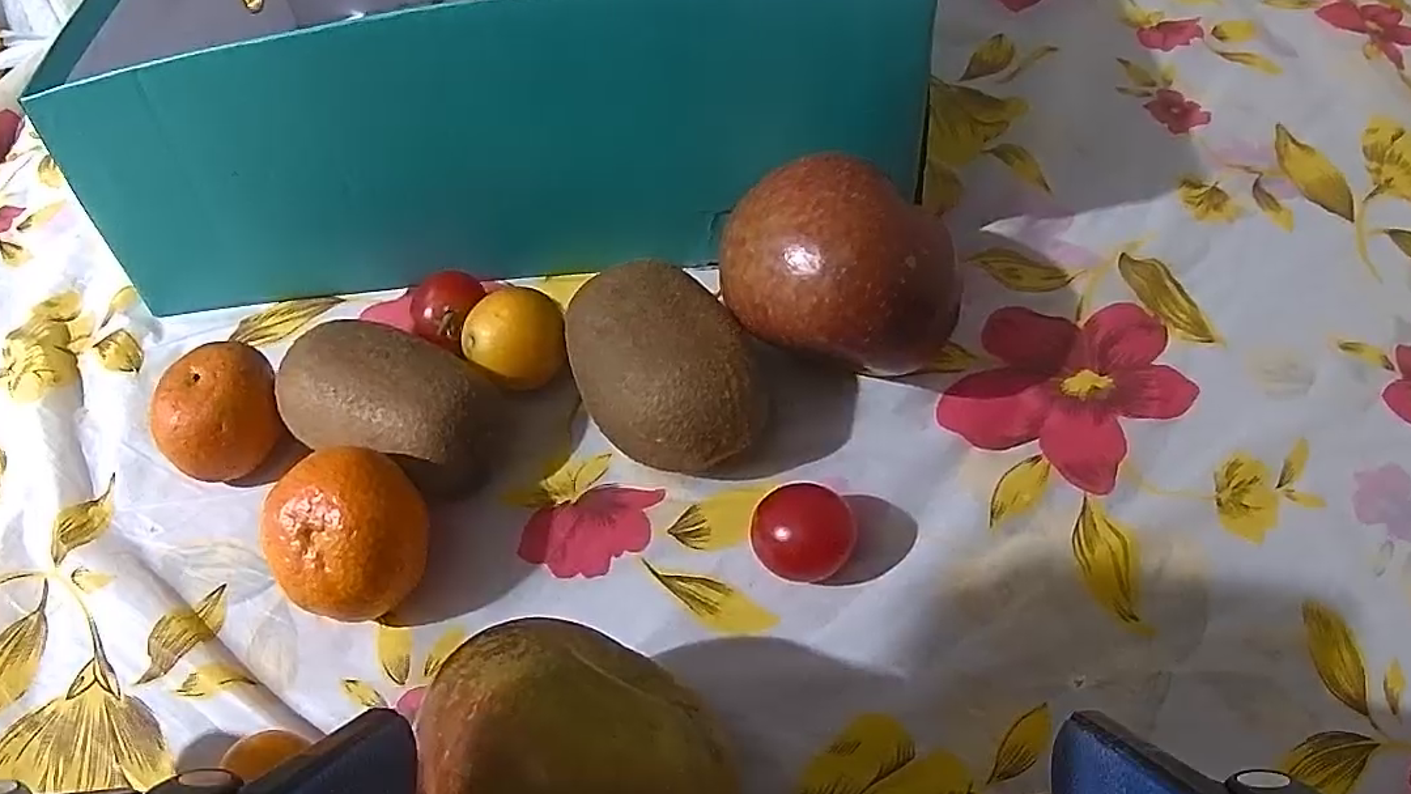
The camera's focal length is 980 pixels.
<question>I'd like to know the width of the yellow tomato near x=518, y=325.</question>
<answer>30 mm</answer>
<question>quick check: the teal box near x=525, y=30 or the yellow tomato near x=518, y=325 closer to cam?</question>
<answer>the teal box</answer>
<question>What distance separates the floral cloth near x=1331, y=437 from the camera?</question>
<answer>272 mm</answer>
